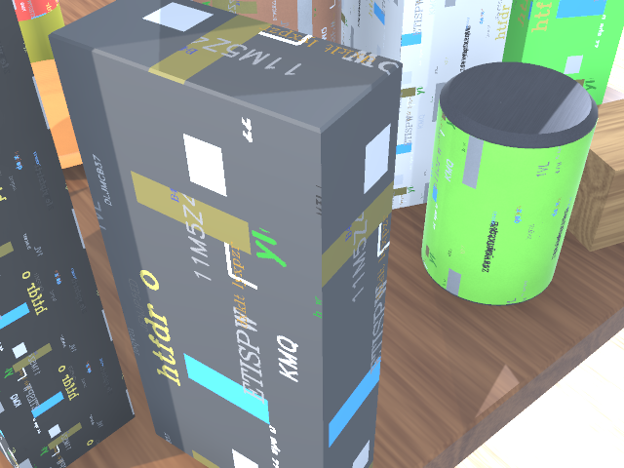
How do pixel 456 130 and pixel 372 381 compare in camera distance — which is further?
pixel 456 130

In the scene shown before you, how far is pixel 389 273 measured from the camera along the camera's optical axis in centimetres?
41.5

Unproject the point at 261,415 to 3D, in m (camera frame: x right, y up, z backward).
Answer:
(-0.018, -0.066, -0.266)

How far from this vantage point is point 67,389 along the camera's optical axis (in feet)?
0.992

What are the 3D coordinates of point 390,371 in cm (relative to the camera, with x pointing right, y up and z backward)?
(3.9, -6.8, -36.3)

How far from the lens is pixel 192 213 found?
216 millimetres

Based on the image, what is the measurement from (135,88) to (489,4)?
0.245 m

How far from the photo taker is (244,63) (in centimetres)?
19.2

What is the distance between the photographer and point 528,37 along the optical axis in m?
0.403

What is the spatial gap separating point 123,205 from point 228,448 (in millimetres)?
118

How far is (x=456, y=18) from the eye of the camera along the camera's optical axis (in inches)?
15.02

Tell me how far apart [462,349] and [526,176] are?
9.6 centimetres

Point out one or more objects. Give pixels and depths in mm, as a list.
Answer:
- can (504, 179): 336 mm

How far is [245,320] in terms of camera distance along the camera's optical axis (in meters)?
0.234

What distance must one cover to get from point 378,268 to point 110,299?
21.6 cm

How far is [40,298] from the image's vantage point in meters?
0.269

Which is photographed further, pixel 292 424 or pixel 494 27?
pixel 494 27
